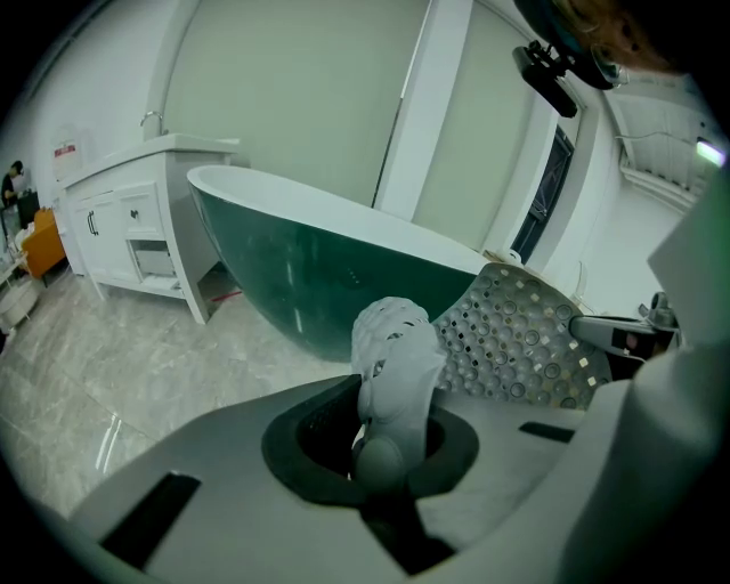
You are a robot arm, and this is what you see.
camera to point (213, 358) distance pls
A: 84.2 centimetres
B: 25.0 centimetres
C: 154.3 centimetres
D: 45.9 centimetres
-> B: 25.0 centimetres
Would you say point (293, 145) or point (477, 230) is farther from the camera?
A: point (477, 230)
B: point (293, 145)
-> A: point (477, 230)
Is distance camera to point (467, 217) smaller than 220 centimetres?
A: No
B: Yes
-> B: Yes
